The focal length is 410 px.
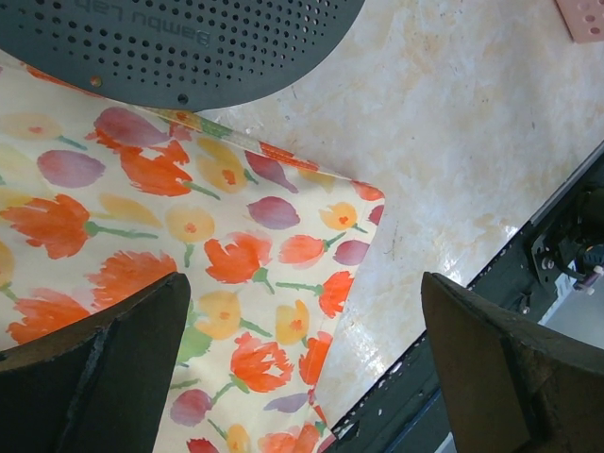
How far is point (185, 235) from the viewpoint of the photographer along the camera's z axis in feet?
0.738

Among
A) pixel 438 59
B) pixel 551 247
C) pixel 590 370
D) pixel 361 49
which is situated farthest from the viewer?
pixel 551 247

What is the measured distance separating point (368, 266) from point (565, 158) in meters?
0.276

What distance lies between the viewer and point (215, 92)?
0.529 feet

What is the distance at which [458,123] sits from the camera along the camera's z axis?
1.091 feet

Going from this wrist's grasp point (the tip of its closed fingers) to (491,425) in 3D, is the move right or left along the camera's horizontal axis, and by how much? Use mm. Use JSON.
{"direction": "right", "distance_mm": 43}

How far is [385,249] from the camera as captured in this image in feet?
1.038

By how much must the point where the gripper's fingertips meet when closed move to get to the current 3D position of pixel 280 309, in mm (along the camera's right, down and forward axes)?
(-14, 33, 108)

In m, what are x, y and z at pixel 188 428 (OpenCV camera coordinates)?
(-0.060, 0.107, 0.214)

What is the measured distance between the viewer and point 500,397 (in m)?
0.088

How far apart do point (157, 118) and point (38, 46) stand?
7.1cm

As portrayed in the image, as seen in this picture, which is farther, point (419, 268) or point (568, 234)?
point (568, 234)

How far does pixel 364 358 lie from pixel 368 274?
0.232ft

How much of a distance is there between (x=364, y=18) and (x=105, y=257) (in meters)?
0.217

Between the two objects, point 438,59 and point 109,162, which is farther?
point 438,59

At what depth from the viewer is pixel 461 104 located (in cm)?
33.0

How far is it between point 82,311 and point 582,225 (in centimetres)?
46.9

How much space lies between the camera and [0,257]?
18.1 cm

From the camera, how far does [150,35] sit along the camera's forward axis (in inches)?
5.72

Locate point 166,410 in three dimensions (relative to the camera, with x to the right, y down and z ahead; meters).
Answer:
(-0.070, 0.095, 0.210)

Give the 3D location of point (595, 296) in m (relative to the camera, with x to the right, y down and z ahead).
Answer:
(0.374, 0.089, 0.512)

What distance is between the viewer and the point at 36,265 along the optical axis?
187 mm

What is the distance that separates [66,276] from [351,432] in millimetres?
252

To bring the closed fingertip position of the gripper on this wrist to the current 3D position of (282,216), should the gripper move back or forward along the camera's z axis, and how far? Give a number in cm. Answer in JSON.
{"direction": "forward", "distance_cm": 8.5}

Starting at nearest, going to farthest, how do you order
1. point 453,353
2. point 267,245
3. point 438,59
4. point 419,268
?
point 453,353, point 267,245, point 438,59, point 419,268

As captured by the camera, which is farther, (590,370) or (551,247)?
(551,247)

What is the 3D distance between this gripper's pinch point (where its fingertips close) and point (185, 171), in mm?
96
